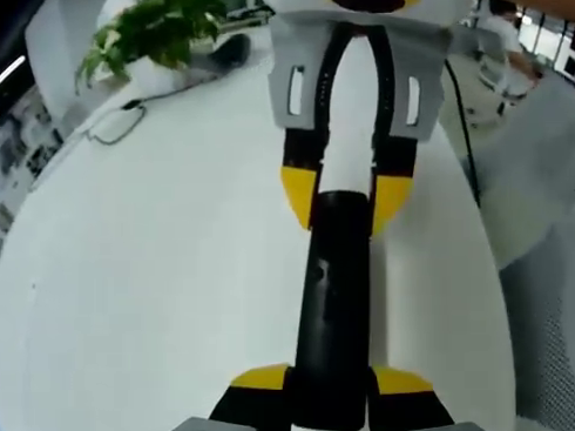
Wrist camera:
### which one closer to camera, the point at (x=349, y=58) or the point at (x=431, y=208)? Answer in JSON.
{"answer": "point at (x=431, y=208)"}

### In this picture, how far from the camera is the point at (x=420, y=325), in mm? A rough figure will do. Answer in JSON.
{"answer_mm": 150}

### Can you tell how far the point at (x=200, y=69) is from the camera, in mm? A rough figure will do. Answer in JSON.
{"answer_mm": 479}

